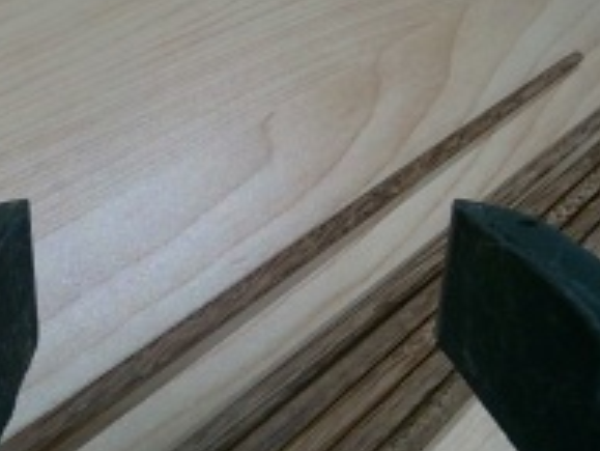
> Tell me the depth offset from pixel x=244, y=275 to pixel x=467, y=29. Use a full sentence.
The depth of pixel x=467, y=29 exceeds that of pixel x=244, y=275 by 85 millimetres.
> In this picture, how far from the camera is pixel x=598, y=35? Use a full sentence.
Pixel x=598, y=35 appears at a camera distance of 281 millimetres.
> Distance of pixel x=194, y=85 from the lens? Use a full sentence.
Pixel x=194, y=85 appears at a camera distance of 204 millimetres.
> Estimate how far from the lens pixel x=300, y=166 is. Use a full sentence.
Along the camera's viewing axis, pixel x=300, y=166 is 199 millimetres out.
> how far away is pixel x=300, y=166 from pixel x=598, y=35
Use a full sentence.
The vector from pixel x=598, y=35 to pixel x=300, y=166 has a length of 150 millimetres.
> Please give distance of pixel x=94, y=91 from pixel x=110, y=91. Use a full sentence.
Pixel x=94, y=91 and pixel x=110, y=91 are 5 millimetres apart.
> Distance of pixel x=110, y=91 from the lens? Use a full sentence.
The image puts pixel x=110, y=91 at a depth of 192 millimetres.
> Please verify whether the lens is less than 400 millimetres from pixel x=94, y=91.
yes
